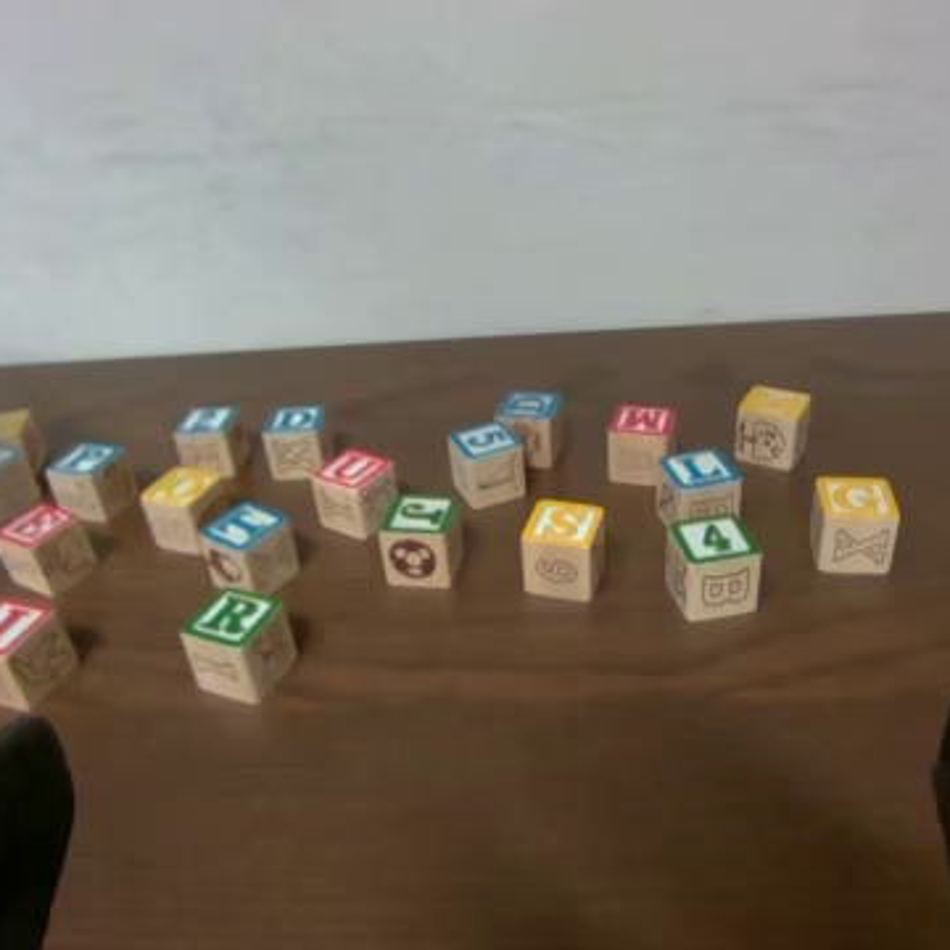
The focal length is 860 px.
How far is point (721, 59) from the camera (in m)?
0.516
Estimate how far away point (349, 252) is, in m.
0.595
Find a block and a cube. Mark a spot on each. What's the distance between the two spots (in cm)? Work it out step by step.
Block: at (238, 637), depth ~ 32.0 cm
Cube: at (14, 655), depth ~ 32.7 cm
Offset in the image plane ~ 8.9 cm
Depth offset = 32.7 - 32.0 = 0.7 cm
Total distance = sqrt(offset in the image plane**2 + depth offset**2) = sqrt(8.9**2 + 0.7**2) = 8.9 cm
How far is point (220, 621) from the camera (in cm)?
32.8
